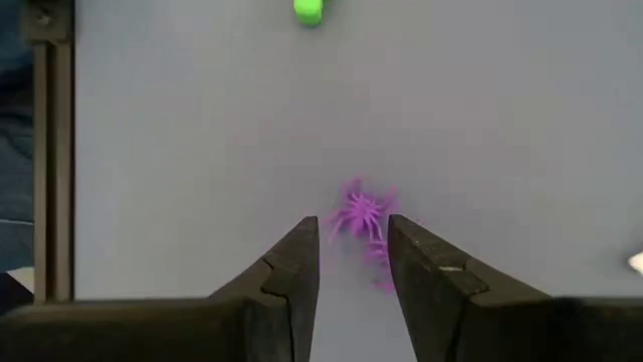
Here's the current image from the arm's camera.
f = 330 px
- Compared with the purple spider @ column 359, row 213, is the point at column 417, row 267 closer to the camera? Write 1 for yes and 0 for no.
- 1
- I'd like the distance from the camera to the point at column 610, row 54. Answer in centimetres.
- 12.8 centimetres
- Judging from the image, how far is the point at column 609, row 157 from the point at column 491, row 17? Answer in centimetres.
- 7.3 centimetres
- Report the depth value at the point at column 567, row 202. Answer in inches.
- 5.1 inches
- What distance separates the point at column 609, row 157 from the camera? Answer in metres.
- 0.128 metres
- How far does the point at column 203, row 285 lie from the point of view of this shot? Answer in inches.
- 6.0 inches
